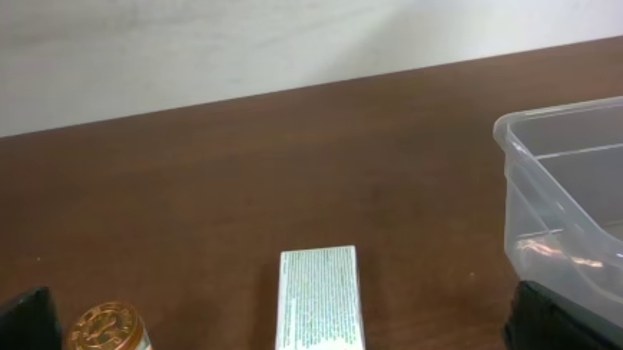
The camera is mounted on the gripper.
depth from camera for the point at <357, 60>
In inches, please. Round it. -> The depth is 24in.
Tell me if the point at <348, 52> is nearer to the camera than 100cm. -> yep
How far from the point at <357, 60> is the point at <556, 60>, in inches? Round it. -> Best guess: 10in.
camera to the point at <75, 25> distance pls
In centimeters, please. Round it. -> I'd estimate 55cm.
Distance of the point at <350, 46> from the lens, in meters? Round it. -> 0.60m, roughly.
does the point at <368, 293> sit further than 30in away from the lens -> nope
